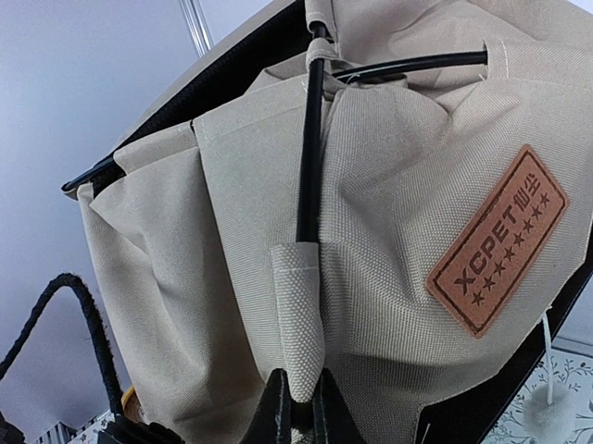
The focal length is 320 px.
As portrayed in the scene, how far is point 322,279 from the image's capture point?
9.8cm

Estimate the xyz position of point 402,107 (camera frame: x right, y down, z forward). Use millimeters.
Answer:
(45, -49, 126)

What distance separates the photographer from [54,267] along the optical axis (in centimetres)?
47.2

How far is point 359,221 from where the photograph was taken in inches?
4.12

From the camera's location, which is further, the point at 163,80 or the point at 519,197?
the point at 163,80

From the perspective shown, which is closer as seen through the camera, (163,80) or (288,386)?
(288,386)

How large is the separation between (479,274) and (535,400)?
1.358ft

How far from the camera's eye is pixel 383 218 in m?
0.110

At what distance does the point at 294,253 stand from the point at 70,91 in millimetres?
596

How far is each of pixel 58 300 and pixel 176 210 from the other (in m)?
0.549

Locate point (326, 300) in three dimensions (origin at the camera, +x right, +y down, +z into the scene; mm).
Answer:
(9, 25, 98)

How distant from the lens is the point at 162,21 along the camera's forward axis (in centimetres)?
52.9

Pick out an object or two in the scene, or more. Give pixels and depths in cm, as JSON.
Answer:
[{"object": "orange-brown rectangular label", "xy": [496, 240], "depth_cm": 10.4}, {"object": "woven beige end pocket", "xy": [298, 314], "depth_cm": 8.5}]

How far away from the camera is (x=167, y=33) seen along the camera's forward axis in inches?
21.38

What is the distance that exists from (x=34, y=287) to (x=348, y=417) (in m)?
0.644

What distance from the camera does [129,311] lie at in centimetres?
15.5

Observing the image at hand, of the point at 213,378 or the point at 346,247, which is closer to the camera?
the point at 346,247

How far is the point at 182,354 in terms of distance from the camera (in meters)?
0.144
